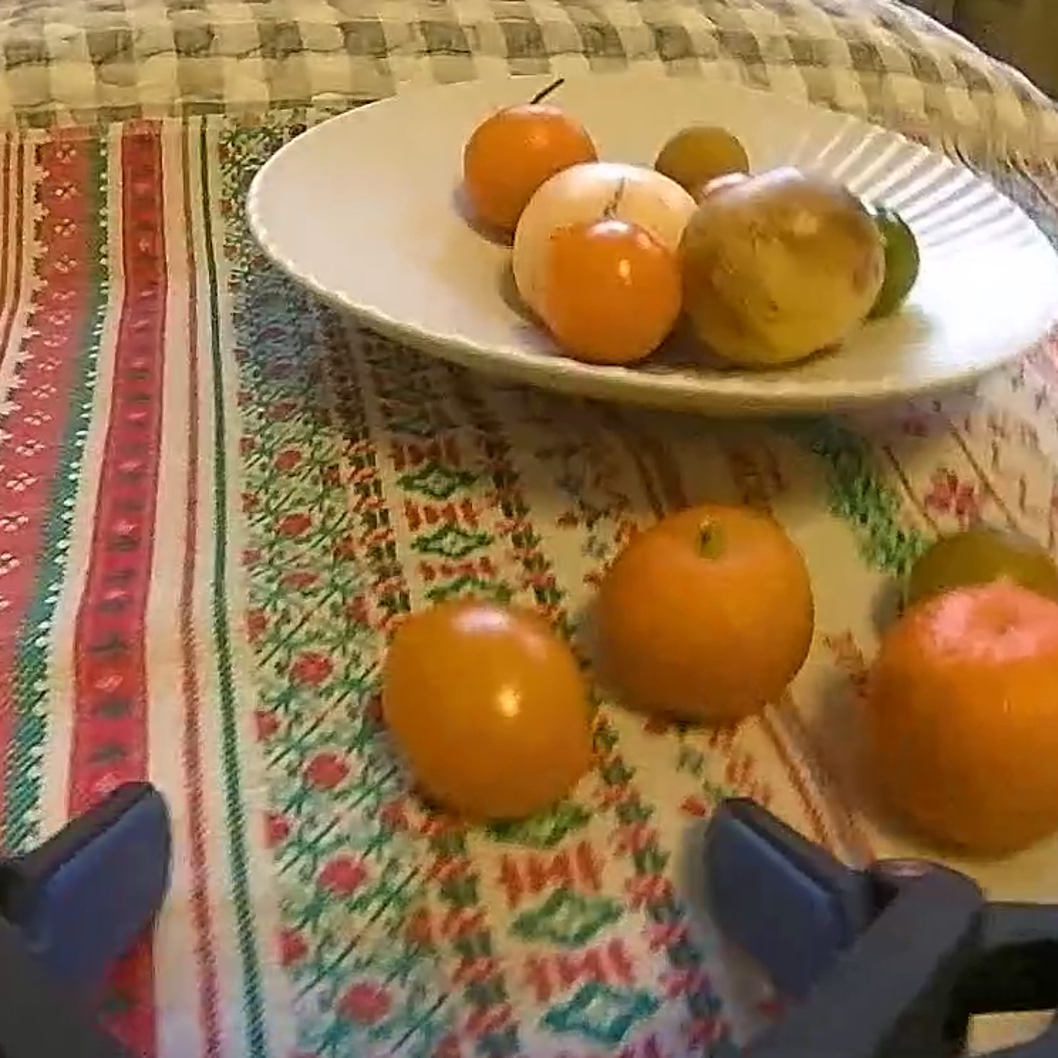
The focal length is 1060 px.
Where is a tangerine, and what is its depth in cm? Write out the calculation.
Pixel: (708, 600)
Endpoints: (595, 614), (814, 614)
Size in pixels = 814 - 595 = 219 px
Real size ≈ 3.8 cm
Distance = focal length × real size / size in pixels = 1060 × 3.8 / 219 = 18.4 cm
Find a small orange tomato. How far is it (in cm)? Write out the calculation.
Pixel: (487, 710)
Endpoints: (487, 603), (487, 819)
Size in pixels = 819 - 603 = 216 px
Real size ≈ 3.3 cm
Distance = focal length × real size / size in pixels = 1060 × 3.3 / 216 = 16.2 cm
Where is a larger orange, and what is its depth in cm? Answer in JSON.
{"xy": [993, 723], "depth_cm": 14.1}
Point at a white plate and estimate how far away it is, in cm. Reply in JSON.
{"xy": [353, 209], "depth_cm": 27.5}
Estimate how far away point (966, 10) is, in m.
1.978
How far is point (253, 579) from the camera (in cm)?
20.6
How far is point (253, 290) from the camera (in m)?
0.312
